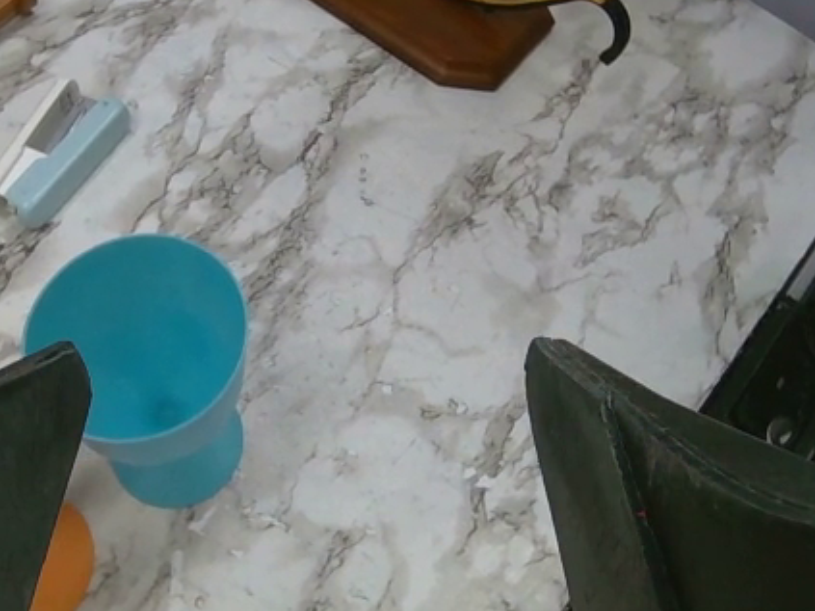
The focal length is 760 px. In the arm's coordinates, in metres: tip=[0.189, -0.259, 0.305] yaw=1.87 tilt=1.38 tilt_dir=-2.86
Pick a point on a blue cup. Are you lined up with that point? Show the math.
Blue cup: pixel (149, 305)
Spot straight below the gripper: (274, 562)
Error right in the picture ≈ -0.059 m
Error up in the picture ≈ 0.085 m
Picture right, in the arm's axes = (cos(yaw), sin(yaw)) = (cos(1.87), sin(1.87)) = (-0.295, 0.956)
Picture up, in the arm's axes = (-sin(yaw), cos(yaw)) = (-0.956, -0.295)
Move = error right × picture right + error up × picture up = -0.059 × (-0.295, 0.956) + 0.085 × (-0.956, -0.295) = (-0.064, -0.081) m
Goal = tip + move = (0.189, -0.259) + (-0.064, -0.081) = (0.125, -0.340) m
Distance to move = √((-0.064)² + (-0.081)²) = 0.103 m
Lined up (within 0.02 m)? 0.103 ≥ 0.02, so no
